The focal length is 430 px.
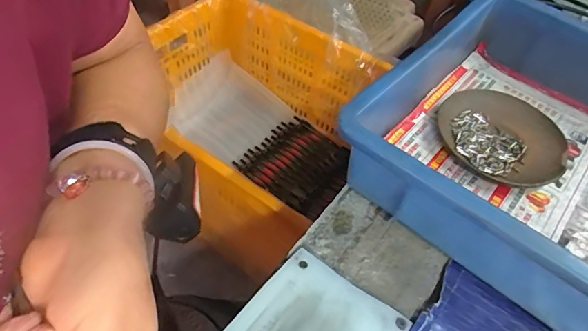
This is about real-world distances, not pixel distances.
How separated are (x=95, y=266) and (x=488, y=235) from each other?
23.1 cm

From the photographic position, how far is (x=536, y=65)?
1.572 feet

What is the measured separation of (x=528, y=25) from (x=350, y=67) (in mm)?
310

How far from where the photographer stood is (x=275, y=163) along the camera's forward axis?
83.8 cm

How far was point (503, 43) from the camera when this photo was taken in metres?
0.483

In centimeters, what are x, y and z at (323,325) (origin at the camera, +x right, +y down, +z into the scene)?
(1.9, 10.6, 29.0)

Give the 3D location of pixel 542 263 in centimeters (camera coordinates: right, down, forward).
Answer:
(14.9, 5.9, 26.5)

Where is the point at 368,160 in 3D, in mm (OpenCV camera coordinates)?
(54, -4, 315)

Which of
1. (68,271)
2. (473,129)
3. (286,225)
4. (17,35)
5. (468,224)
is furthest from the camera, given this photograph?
(286,225)

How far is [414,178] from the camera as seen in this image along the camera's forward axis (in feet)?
0.951

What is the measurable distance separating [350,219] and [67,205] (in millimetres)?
208

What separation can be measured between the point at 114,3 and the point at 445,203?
0.864 ft

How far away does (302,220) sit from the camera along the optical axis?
0.524 meters

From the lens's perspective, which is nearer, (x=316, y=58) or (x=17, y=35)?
(x=17, y=35)

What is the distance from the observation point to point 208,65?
0.914 m

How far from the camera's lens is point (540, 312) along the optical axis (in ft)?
0.995

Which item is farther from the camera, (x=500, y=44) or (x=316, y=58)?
(x=316, y=58)

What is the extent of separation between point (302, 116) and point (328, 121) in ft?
0.208

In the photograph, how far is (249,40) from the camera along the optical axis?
840mm

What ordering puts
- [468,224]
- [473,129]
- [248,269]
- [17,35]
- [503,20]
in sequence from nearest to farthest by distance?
[17,35]
[468,224]
[473,129]
[503,20]
[248,269]

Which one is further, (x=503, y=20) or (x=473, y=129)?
(x=503, y=20)

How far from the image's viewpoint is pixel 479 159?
0.389 metres

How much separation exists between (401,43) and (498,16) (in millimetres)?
578
